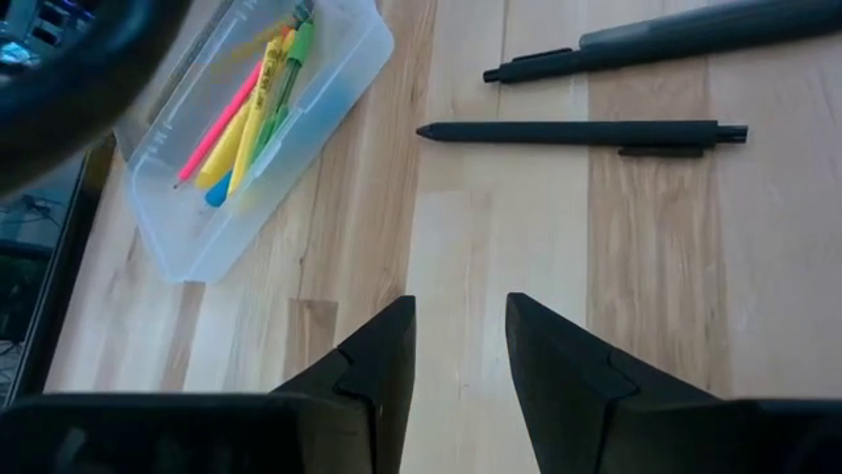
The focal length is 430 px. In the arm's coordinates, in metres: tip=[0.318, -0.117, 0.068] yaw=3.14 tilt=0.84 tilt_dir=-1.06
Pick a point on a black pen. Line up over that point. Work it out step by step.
Black pen: at (679, 138)
Spot straight below the gripper: (543, 346)
Offset right in the picture ~ 0.063 m
Offset up in the picture ~ 0.072 m
Picture right, in the arm's axes = (cos(yaw), sin(yaw)) = (cos(3.14), sin(3.14)) = (-1.000, 0.002)
Picture up, in the arm's axes = (-sin(yaw), cos(yaw)) = (-0.002, -1.000)
Move = offset right * picture right + offset up * picture up = 0.063 * (-1.000, 0.002) + 0.072 * (-0.002, -1.000) = (-0.063, -0.072) m
New position = tip + move = (0.318, -0.117) + (-0.063, -0.072) = (0.255, -0.189) m
Distance to move = sqrt((-0.063)**2 + (-0.072)**2) = 0.096 m
Lined up already (within 0.02 m)? 0.096 >= 0.02, so no
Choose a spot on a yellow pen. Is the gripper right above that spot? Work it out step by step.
Yellow pen: at (272, 58)
Spot straight below the gripper: (543, 346)
Offset right in the picture ~ -0.161 m
Offset up in the picture ~ 0.205 m
Picture right, in the arm's axes = (cos(yaw), sin(yaw)) = (cos(3.14), sin(3.14)) = (-1.000, 0.002)
Picture up, in the arm's axes = (-sin(yaw), cos(yaw)) = (-0.002, -1.000)
Move = offset right * picture right + offset up * picture up = -0.161 * (-1.000, 0.002) + 0.205 * (-0.002, -1.000) = (0.161, -0.205) m
New position = tip + move = (0.318, -0.117) + (0.161, -0.205) = (0.479, -0.322) m
Distance to move = sqrt(0.161**2 + (-0.205)**2) = 0.261 m
Lined up (within 0.02 m)? 0.261 >= 0.02, so no
